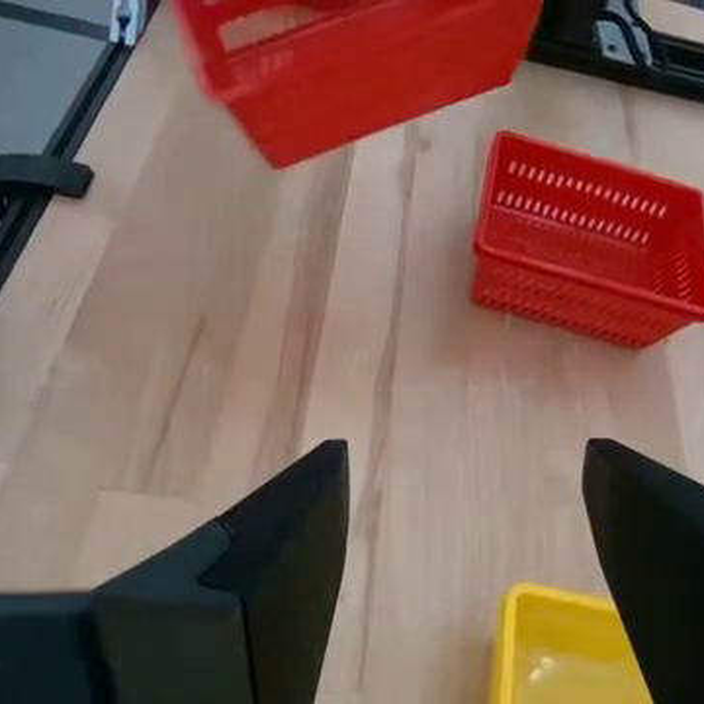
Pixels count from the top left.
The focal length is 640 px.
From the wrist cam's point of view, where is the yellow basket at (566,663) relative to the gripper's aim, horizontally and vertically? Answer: 6.7 centimetres to the right, 18.9 centimetres down.
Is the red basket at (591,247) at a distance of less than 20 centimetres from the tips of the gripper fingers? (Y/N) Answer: N.
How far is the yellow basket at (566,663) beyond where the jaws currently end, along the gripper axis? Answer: 13.7 centimetres.
